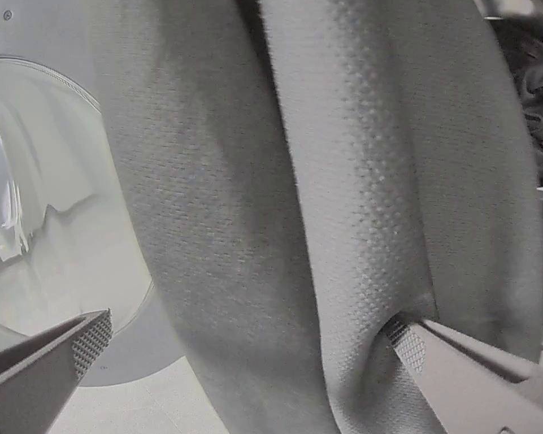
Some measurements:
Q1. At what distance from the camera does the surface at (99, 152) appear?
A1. 21 cm

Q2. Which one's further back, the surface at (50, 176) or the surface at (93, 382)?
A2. the surface at (93, 382)

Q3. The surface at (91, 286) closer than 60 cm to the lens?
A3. yes

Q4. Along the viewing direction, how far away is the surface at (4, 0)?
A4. 14 cm

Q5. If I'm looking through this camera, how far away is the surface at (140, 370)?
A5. 30 cm

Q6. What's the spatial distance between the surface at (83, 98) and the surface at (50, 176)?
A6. 7 cm

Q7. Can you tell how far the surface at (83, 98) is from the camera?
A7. 19 cm

